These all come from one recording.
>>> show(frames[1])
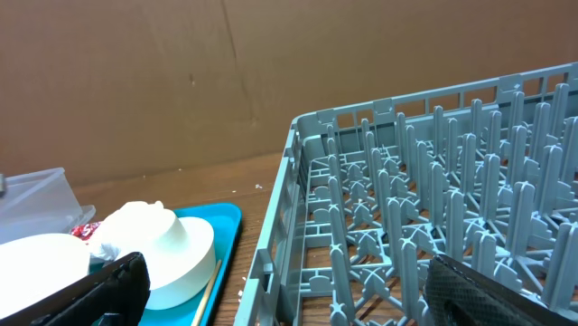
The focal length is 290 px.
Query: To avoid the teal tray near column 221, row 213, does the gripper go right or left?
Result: Right
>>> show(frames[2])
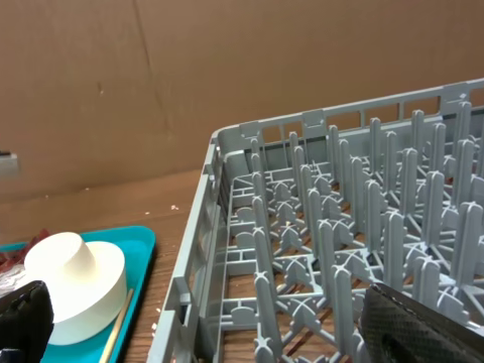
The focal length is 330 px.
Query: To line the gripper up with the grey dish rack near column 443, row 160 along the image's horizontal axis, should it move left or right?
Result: Right
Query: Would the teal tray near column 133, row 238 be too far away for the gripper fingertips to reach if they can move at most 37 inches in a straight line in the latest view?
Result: No
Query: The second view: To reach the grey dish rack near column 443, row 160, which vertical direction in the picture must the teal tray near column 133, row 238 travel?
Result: Up
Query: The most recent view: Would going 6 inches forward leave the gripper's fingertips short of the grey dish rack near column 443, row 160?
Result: Yes
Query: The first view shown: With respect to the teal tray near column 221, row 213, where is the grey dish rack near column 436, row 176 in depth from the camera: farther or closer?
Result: Closer
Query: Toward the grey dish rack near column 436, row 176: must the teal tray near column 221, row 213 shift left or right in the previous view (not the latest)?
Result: Right
